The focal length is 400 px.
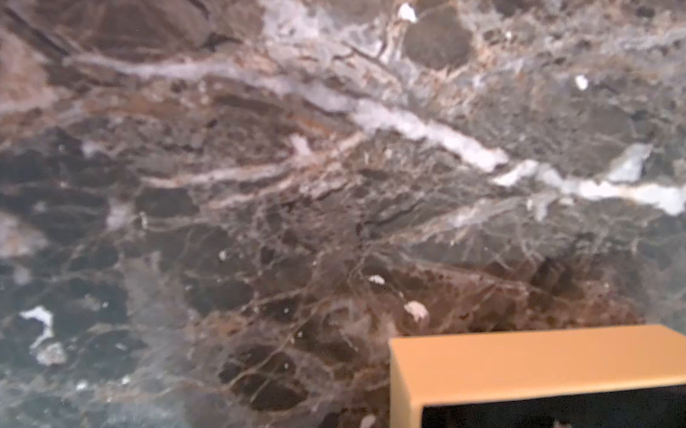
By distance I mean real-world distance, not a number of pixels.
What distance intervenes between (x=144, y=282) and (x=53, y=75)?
1.67 inches

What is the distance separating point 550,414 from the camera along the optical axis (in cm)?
8.4

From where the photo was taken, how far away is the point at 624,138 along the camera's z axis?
9.5cm

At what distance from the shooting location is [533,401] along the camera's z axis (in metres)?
0.09

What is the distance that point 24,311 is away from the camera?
9.1cm

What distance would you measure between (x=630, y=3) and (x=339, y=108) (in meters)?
0.08

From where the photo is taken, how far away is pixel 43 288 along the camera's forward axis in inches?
3.57

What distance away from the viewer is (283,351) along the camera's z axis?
0.315 feet

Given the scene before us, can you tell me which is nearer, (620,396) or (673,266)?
(620,396)

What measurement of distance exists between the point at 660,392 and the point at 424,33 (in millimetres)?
88

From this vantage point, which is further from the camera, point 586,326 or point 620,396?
point 586,326

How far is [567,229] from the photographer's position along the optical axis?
0.10 m

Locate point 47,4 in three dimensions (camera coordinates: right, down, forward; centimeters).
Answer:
(-5.6, -3.8, 8.4)

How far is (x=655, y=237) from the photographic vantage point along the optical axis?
9.9 centimetres

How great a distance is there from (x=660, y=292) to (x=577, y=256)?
29 mm

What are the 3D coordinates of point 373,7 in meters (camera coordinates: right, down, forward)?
(0.007, -0.043, 0.087)

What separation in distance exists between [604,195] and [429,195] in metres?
0.05

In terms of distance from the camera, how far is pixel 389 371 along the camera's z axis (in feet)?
0.32

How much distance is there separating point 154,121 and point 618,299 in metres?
0.12

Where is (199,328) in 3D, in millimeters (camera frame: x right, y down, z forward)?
(-31, 24, 94)
